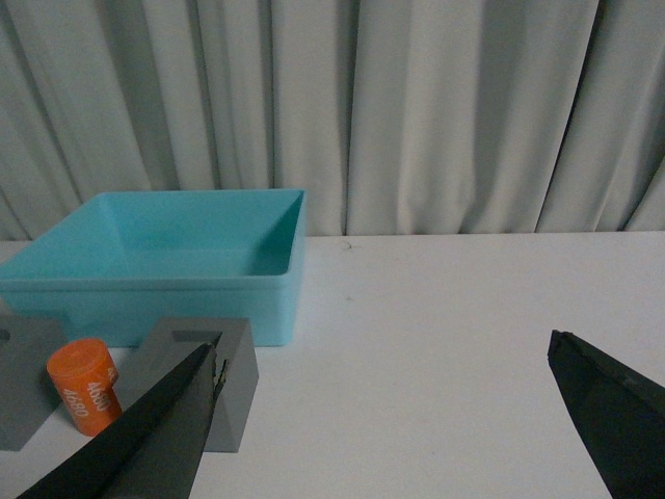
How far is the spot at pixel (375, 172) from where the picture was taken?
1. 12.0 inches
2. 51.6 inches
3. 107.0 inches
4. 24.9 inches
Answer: 4.
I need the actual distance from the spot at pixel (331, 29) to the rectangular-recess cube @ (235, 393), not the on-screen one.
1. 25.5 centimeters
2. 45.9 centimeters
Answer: 2.
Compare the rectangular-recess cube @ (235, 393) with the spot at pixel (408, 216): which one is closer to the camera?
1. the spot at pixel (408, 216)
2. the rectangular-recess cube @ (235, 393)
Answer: 2.
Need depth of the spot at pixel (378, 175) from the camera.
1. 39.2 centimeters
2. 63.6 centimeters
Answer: 2.
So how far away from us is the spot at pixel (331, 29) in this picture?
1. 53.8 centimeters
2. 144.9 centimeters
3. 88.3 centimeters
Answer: 1.
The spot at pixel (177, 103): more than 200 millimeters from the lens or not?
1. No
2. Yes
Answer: 2.
